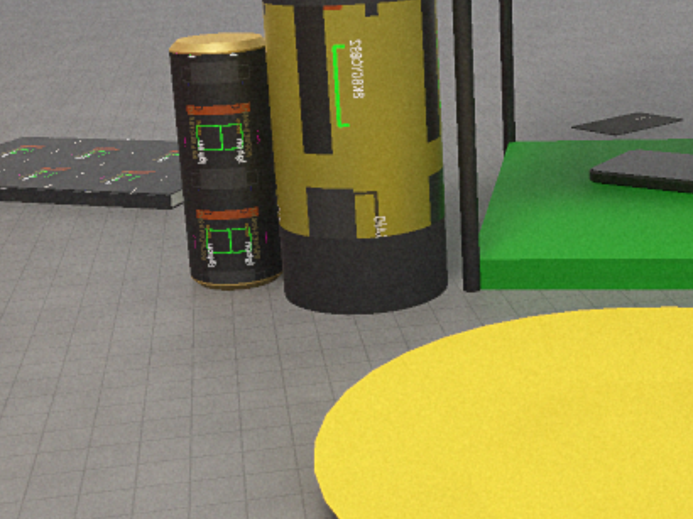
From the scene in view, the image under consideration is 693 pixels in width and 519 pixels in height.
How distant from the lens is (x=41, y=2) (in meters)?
2.57

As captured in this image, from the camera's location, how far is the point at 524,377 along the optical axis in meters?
0.52

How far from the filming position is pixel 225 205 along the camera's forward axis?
66.0cm

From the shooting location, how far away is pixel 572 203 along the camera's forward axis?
743mm

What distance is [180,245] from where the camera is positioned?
0.77 metres

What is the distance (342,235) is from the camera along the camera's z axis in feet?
2.02

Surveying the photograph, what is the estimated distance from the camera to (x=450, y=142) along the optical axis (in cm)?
101.4

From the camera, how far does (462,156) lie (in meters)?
0.63

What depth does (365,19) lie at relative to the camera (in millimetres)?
584
